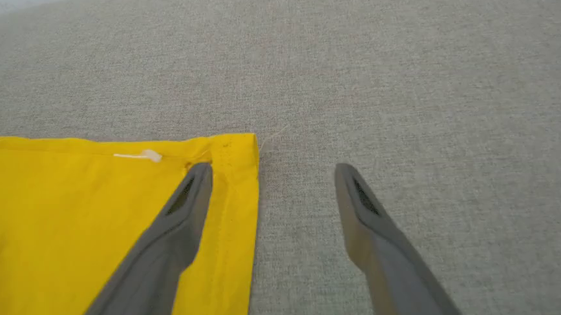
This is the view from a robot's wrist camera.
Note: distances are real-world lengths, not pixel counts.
[INFO] est. distance the point at (106, 153) to the point at (290, 243): 12.0 centimeters.
[INFO] measured depth of the point at (170, 224): 8.0 centimeters.
[INFO] true distance the point at (63, 55) to the point at (56, 137): 9.7 centimeters.
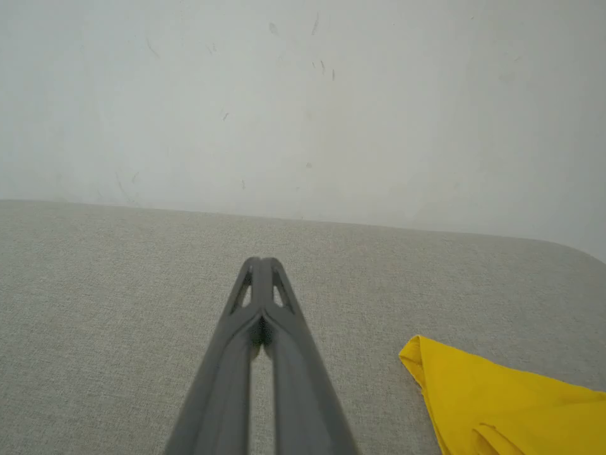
[INFO] est. distance the point at (72, 90) to the point at (303, 138): 43.3 centimeters.
[INFO] measured depth of the point at (72, 90): 53.4 centimeters.
[INFO] true distance the point at (501, 73) to the point at (31, 285): 67.5 centimeters.
